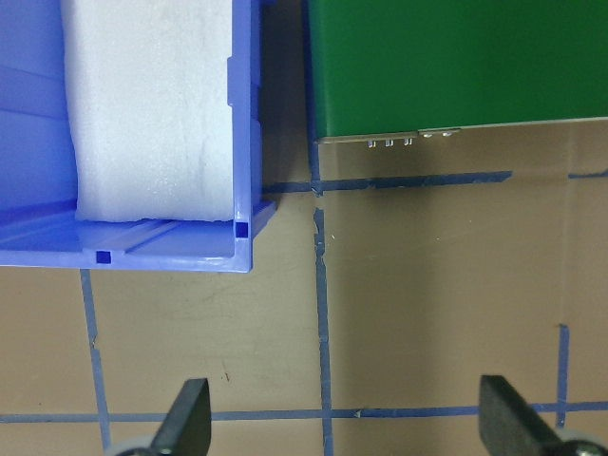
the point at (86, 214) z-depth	40.3 centimeters
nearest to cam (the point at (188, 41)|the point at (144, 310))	the point at (188, 41)
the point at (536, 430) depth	11.0 centimeters
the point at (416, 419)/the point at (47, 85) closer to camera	the point at (47, 85)
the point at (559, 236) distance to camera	42.4 centimeters
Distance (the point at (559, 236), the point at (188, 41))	38.6 centimeters
